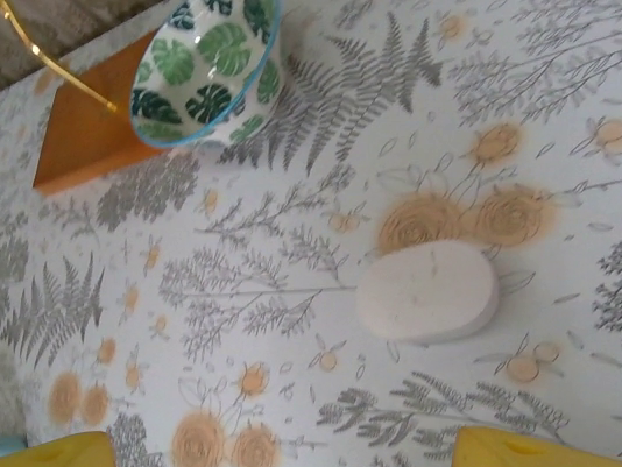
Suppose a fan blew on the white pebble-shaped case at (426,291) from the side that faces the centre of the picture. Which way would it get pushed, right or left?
right
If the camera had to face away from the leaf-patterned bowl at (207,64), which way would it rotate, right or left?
right
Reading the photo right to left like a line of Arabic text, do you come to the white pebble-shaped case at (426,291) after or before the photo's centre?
before
